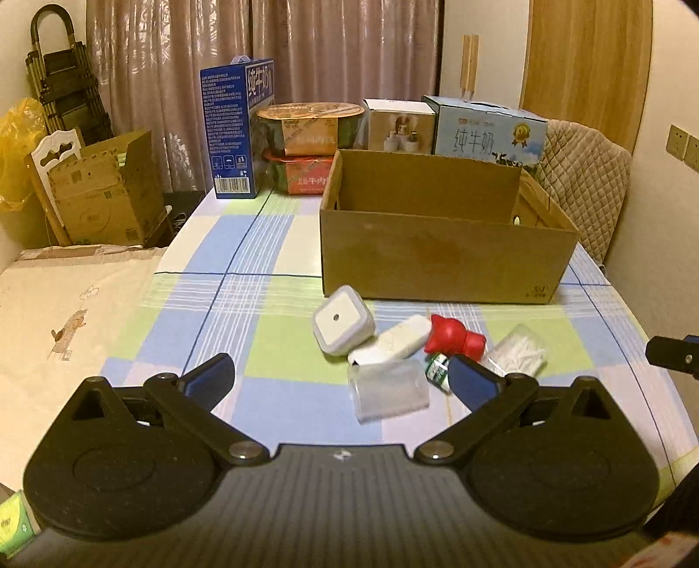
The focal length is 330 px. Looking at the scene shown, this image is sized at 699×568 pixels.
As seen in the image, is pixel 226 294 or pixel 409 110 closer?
pixel 226 294

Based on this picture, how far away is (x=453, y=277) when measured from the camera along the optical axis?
389 mm

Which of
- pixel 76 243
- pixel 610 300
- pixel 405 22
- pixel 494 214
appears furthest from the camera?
pixel 405 22

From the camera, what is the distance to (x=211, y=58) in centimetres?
122.0

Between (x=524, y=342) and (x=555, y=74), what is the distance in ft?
2.45

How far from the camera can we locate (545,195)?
0.41 m

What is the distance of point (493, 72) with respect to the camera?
77.1 centimetres

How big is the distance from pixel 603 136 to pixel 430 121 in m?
0.59

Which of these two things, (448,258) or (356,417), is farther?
(448,258)

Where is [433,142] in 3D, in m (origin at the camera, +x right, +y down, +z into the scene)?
(0.182, -0.268, 0.593)

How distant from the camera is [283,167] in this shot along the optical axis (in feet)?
1.94

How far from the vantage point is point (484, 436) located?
0.209 feet

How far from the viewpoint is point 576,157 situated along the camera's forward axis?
679 mm

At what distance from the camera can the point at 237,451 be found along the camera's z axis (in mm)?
59

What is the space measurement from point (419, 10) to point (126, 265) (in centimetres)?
161.1

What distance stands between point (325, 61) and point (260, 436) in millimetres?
1546

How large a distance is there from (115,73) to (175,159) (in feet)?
2.22

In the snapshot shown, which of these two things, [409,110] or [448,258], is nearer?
[448,258]

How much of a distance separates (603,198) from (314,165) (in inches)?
33.53

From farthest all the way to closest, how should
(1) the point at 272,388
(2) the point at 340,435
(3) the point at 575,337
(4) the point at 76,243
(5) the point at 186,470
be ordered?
1. (4) the point at 76,243
2. (3) the point at 575,337
3. (1) the point at 272,388
4. (2) the point at 340,435
5. (5) the point at 186,470

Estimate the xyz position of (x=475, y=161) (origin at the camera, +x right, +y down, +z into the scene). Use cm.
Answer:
(22.4, -19.4, 49.1)

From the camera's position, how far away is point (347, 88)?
1.34 metres

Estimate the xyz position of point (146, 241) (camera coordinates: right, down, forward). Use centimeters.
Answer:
(-75.8, -13.8, 109.8)
